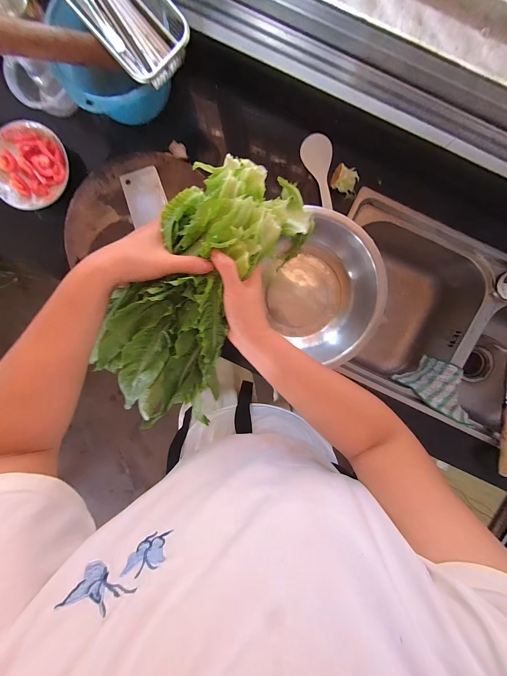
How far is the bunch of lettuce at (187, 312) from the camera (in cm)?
34.3
